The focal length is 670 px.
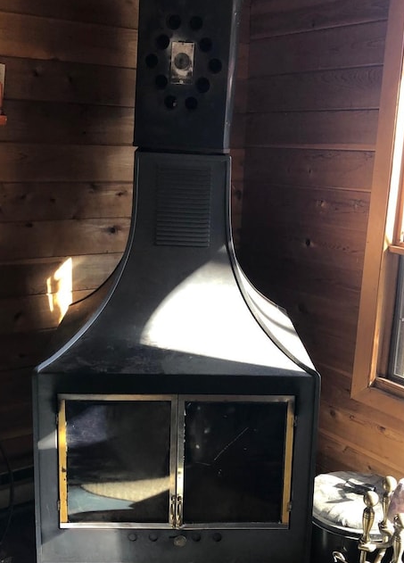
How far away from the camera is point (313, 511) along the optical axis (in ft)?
6.12

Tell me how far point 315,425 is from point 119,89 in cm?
128

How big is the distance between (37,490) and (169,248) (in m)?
0.72

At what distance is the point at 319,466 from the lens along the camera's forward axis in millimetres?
2391

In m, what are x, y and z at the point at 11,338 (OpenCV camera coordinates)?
(-0.63, 0.19, 2.20)

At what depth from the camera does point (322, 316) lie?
2319 millimetres

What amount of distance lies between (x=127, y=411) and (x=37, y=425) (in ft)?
0.72

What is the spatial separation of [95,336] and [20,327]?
0.59 meters

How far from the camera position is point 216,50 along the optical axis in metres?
1.82

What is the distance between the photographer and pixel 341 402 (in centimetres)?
229

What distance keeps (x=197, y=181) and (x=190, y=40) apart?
37 centimetres

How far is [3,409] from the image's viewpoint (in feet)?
7.32

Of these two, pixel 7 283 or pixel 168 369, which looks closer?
pixel 168 369

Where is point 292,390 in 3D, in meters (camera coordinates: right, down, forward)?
(0.22, 0.27, 1.65)

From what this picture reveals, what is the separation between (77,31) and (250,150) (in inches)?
30.5

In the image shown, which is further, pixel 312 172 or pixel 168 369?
pixel 312 172

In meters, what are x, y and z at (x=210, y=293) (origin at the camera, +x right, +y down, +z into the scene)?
(0.02, 0.03, 1.81)

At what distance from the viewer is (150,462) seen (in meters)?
1.69

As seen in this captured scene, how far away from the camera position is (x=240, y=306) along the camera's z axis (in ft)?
5.95

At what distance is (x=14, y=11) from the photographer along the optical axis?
2.02 metres

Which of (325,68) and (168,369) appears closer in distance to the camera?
(168,369)
